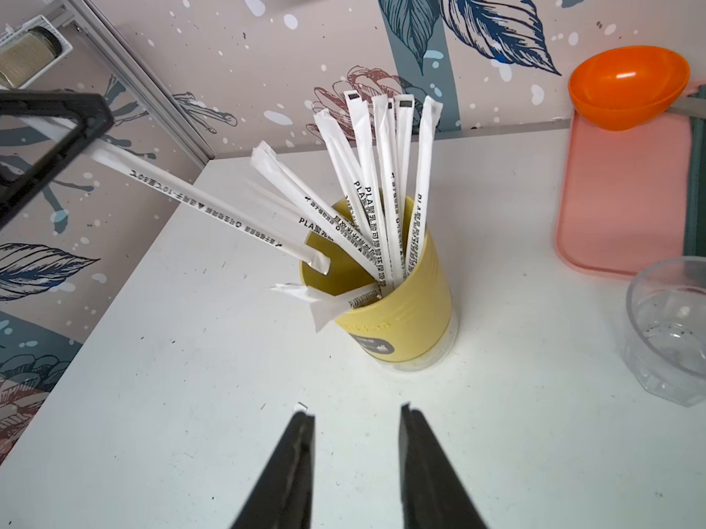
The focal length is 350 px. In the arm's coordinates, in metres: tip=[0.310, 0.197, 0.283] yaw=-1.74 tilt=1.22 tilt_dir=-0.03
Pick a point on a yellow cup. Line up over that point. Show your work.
Yellow cup: pixel (404, 327)
Spot straight below the gripper: (475, 516)
Offset right in the image ~ -0.020 m
Offset up in the image ~ 0.108 m
Image right, in the arm's axes = (cos(yaw), sin(yaw)) = (cos(-1.74), sin(-1.74)) = (-0.168, -0.986)
Image up, in the arm's axes = (-sin(yaw), cos(yaw)) = (0.986, -0.168)
Move = offset right * image right + offset up * image up = -0.020 * (-0.168, -0.986) + 0.108 * (0.986, -0.168) = (0.110, 0.002) m
Target = tip + move = (0.310, 0.197) + (0.110, 0.002) = (0.420, 0.199) m
Distance to move = sqrt(0.110**2 + 0.002**2) = 0.110 m
Lined up before the move (within 0.02 m)? 0.110 >= 0.02, so no
